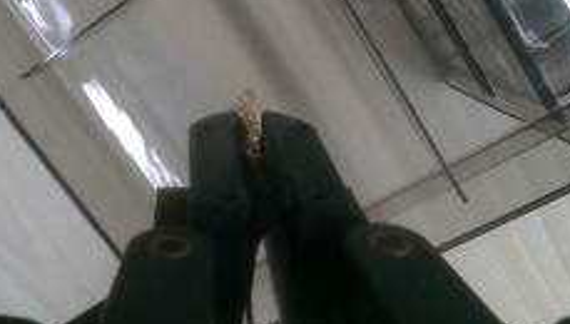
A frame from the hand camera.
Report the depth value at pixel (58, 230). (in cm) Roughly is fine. About 21cm.
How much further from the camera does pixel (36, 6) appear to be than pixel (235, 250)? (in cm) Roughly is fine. Pixel (36, 6) is 10cm farther back.
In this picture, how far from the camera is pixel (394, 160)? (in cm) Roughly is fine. About 21cm.
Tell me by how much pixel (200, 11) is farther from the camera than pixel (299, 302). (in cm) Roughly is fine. Close to 10cm.
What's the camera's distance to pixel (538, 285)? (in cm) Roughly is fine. 24cm.
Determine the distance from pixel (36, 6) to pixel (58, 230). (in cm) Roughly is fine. Just about 9cm.
